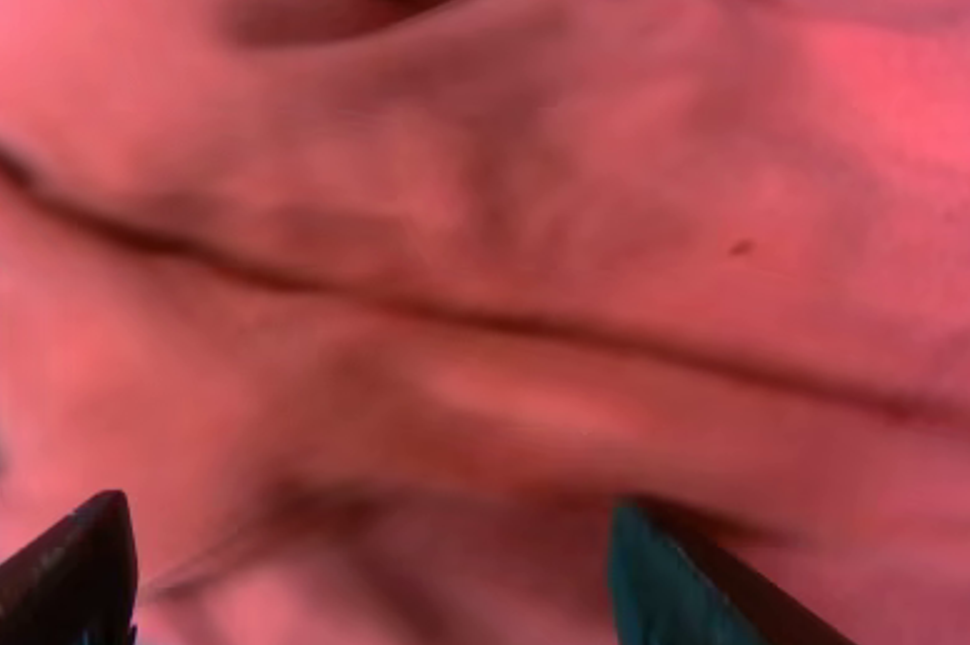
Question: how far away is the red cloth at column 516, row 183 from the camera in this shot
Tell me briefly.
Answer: I'd say 4.2 inches.

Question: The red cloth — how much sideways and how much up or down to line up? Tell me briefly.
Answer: The move is 0.6 inches right and 1.3 inches up.

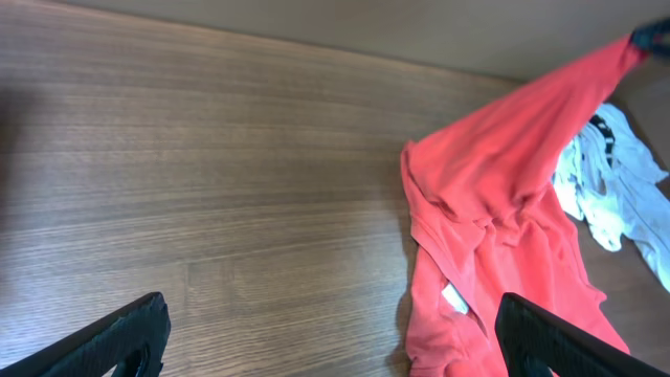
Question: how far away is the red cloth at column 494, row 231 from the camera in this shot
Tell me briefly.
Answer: I'd say 16.6 inches.

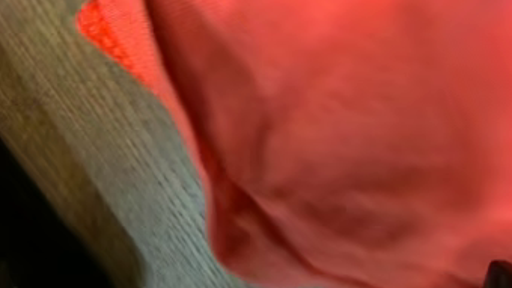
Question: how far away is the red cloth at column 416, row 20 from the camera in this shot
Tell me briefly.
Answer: I'd say 3.6 inches.

